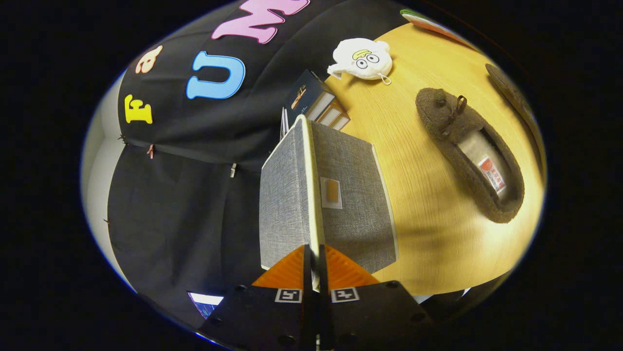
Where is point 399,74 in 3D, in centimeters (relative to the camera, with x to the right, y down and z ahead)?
(20.2, -29.5, 25.8)

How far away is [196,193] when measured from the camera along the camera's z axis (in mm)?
790

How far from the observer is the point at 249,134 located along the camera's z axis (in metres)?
0.892

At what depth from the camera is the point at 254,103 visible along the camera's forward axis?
2.280 ft

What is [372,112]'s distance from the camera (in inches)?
13.22

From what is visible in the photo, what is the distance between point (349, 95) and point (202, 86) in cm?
71.6

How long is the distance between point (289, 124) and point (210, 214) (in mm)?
781

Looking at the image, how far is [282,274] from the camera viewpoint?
0.297 feet

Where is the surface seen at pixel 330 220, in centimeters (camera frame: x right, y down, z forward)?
(1.6, 4.9, 17.0)

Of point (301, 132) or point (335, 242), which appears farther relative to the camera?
point (301, 132)

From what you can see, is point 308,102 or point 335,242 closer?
point 335,242

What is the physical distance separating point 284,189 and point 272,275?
14.6 centimetres

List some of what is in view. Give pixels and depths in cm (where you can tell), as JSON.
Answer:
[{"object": "grey fabric storage box", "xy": [350, 194], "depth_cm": 20.8}, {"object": "white plush toy", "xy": [362, 58]}]

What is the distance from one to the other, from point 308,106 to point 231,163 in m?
0.874

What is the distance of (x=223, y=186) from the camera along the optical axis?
2.982 ft

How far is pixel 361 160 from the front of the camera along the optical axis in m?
0.265

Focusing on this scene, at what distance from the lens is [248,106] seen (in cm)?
70.5

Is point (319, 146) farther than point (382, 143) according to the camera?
No
